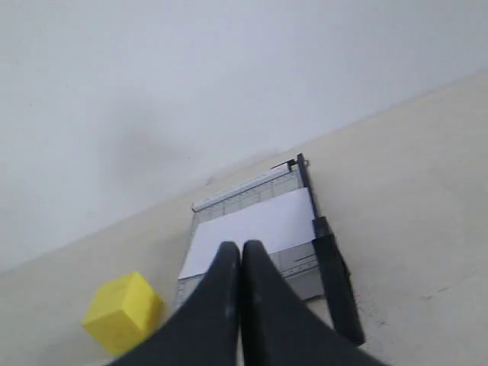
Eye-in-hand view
To keep a napkin apart from the yellow cube at [124, 310], which side of the photo, left or right, should it be placed on?
A: right B: left
-> A
If you guide a person sharing the camera's view toward the yellow cube at [124, 310] by clock directions, with 12 straight ahead, is it closer to 3 o'clock or 9 o'clock?
A: 3 o'clock B: 9 o'clock
-> B
